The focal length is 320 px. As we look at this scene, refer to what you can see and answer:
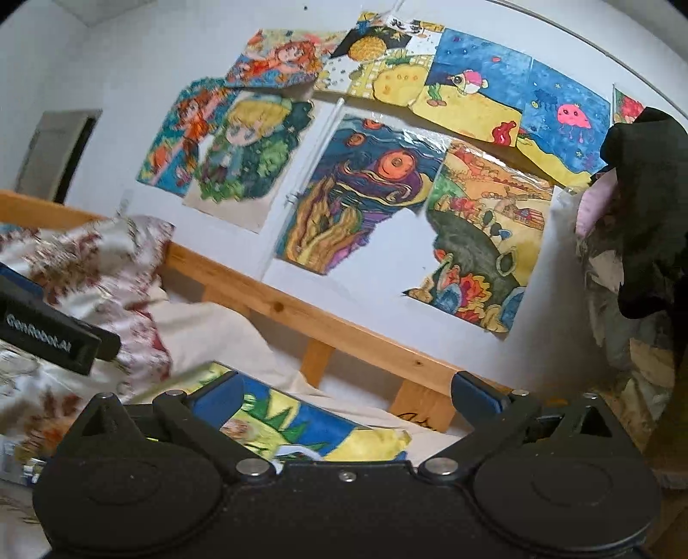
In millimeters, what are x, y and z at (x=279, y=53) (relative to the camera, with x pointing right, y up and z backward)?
(-197, 694, -710)

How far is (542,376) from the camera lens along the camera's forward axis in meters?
0.583

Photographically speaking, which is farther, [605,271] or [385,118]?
[385,118]

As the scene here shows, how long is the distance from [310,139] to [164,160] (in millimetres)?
454

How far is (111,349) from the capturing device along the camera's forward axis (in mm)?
159

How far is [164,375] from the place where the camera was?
45.1cm

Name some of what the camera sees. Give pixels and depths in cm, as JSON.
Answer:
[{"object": "wooden bed rail", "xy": [327, 327], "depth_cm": 60.0}]

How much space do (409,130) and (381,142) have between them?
73 millimetres

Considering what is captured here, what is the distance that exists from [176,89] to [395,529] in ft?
3.852

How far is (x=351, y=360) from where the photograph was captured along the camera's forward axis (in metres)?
0.609

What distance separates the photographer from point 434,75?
2.055 ft

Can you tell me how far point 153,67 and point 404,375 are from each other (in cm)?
134.5

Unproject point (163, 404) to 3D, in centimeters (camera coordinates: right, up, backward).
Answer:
(-5.2, -3.0, -7.6)

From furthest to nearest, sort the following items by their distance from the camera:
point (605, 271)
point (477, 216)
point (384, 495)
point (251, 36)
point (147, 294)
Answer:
point (251, 36)
point (477, 216)
point (147, 294)
point (605, 271)
point (384, 495)

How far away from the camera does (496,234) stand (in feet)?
2.000

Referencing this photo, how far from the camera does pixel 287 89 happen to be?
70.0cm

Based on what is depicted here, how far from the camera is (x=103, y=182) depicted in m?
0.824

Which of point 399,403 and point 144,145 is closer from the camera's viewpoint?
point 399,403
